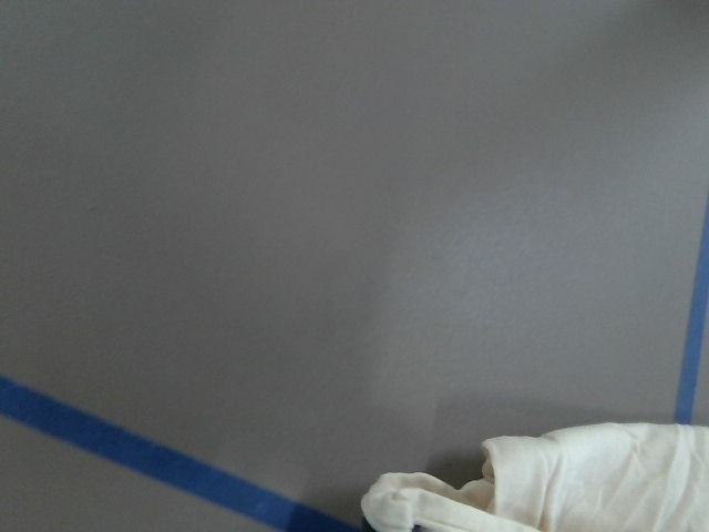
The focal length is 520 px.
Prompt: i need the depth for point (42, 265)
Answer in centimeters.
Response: 16.9 centimeters.

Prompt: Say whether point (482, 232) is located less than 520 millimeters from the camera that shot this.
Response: Yes.

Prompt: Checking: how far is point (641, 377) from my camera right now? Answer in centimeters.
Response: 22.9 centimeters.

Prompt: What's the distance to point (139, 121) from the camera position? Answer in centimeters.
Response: 19.0 centimeters.

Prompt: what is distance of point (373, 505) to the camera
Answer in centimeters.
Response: 15.2 centimeters.

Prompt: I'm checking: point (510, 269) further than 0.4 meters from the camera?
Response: No.

